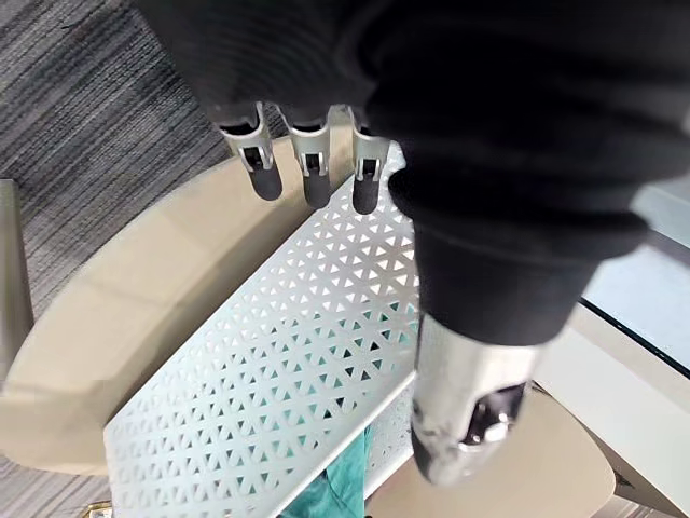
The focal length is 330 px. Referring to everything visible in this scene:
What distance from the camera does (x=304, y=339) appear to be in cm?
21.8

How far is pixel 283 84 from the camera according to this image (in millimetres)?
62

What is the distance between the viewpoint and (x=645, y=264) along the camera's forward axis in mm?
392

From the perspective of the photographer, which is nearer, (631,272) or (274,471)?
(274,471)

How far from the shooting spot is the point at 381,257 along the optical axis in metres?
0.182

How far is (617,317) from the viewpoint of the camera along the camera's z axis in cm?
38.3

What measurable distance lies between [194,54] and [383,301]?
14.3 centimetres

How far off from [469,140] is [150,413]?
0.961 ft

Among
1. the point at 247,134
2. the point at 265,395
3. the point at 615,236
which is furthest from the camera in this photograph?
the point at 265,395

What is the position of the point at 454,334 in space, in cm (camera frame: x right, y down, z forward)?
(1.9, 1.2, 6.0)

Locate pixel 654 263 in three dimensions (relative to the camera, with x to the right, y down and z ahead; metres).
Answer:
(0.359, -0.006, 0.389)

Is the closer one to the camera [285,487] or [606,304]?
[285,487]

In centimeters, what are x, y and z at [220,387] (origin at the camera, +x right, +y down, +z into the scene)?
(-9.8, 8.7, 23.8)

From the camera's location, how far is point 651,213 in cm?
35.6

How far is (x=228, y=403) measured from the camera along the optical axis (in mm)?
232

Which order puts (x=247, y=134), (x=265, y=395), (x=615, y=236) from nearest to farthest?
(x=615, y=236), (x=247, y=134), (x=265, y=395)

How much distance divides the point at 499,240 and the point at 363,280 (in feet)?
0.449

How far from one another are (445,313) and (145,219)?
0.164 metres

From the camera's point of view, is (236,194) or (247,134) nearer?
(247,134)

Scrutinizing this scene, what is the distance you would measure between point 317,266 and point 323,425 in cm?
9.2

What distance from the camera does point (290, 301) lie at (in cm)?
22.7

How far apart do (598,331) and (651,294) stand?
75 mm

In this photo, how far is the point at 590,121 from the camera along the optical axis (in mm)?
39
